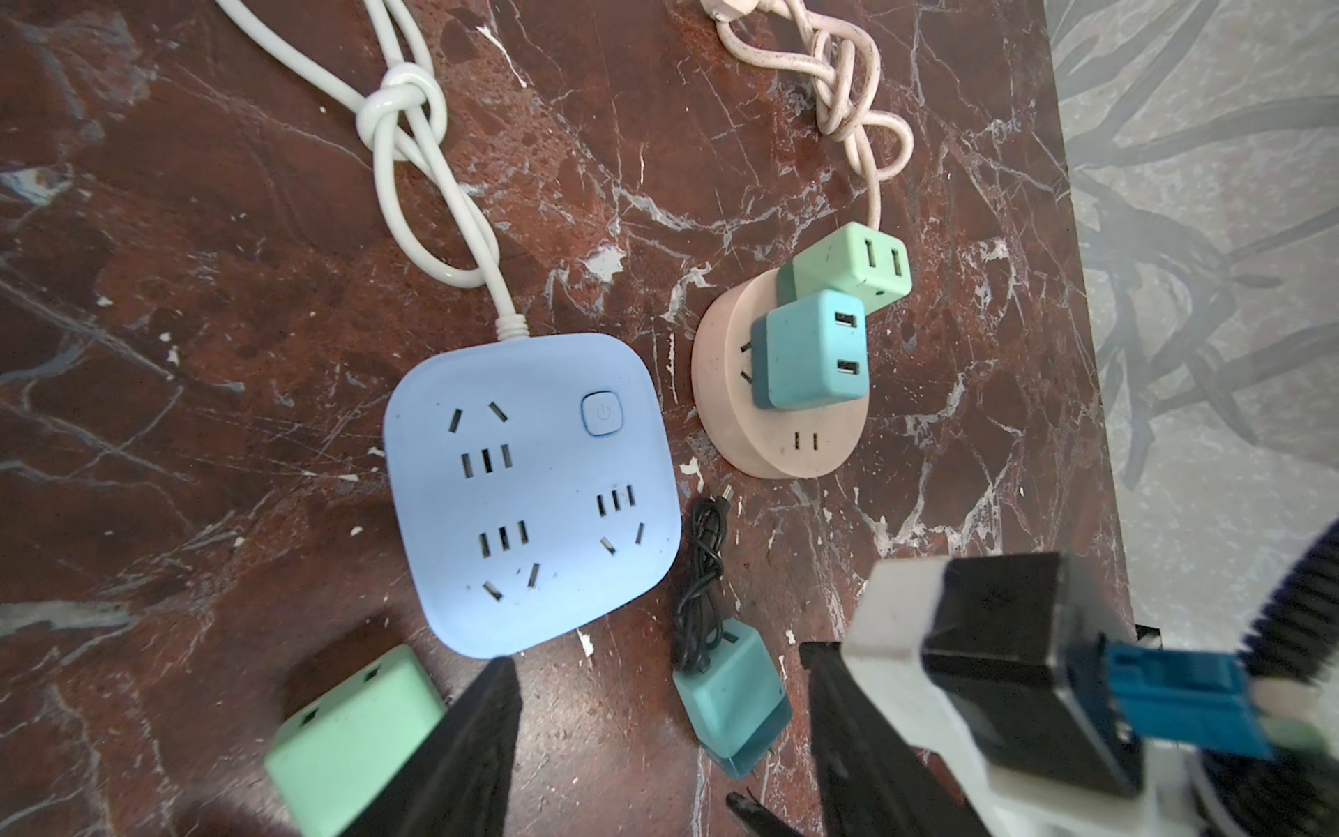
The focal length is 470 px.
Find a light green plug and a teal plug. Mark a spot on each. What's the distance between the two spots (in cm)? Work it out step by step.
Light green plug: at (858, 263), depth ≈ 19.3 cm
Teal plug: at (736, 702), depth ≈ 20.3 cm
Difference across the image ≈ 18.1 cm
Depth difference = 20.3 - 19.3 = 1.0 cm
Total distance = sqrt(difference across the image^2 + depth difference^2) = sqrt(18.1^2 + 1.0^2) = 18.1 cm
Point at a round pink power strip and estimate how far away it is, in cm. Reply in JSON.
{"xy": [774, 443], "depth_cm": 22.4}
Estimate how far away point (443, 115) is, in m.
0.173
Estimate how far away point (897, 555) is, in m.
0.308
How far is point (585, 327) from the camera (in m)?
0.212
